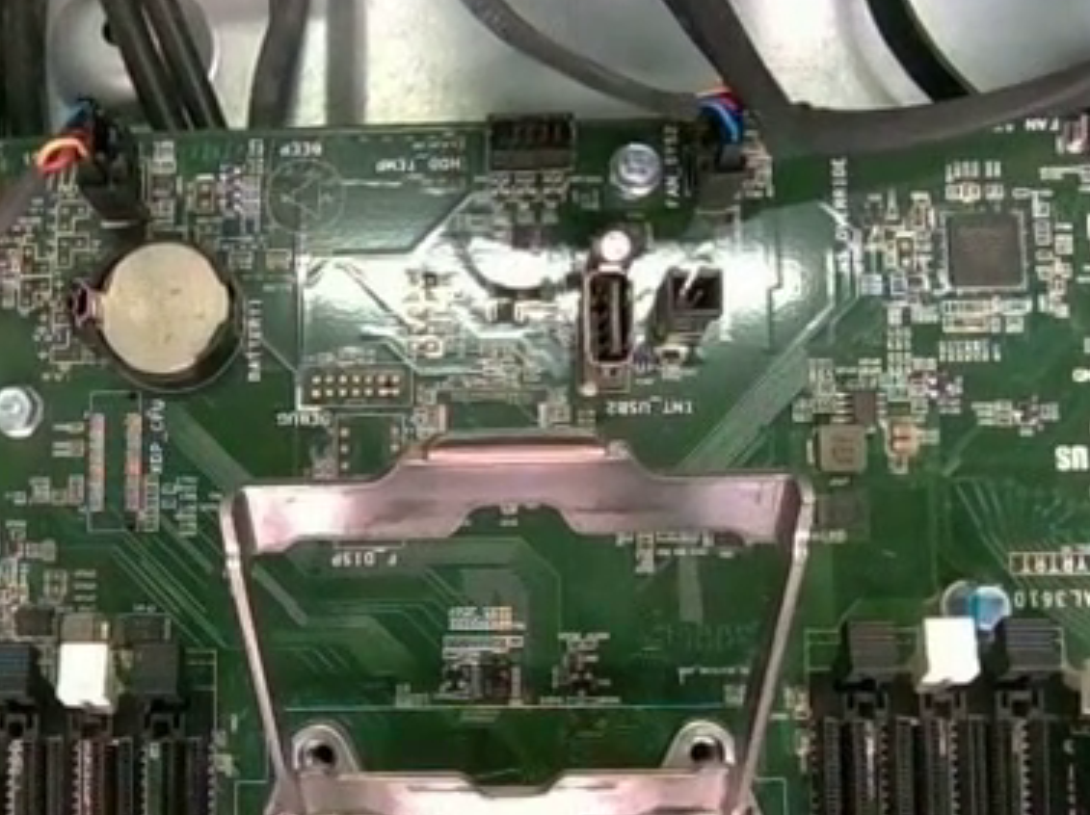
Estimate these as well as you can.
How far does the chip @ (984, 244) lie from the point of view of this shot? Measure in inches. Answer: I'd estimate 6.7 inches.
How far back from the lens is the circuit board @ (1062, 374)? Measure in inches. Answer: Looks like 6.6 inches.
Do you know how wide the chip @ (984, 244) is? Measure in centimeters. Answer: About 1.1 centimeters, judging by the image.
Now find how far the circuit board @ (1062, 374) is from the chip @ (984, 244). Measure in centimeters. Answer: Just about 2.3 centimeters.
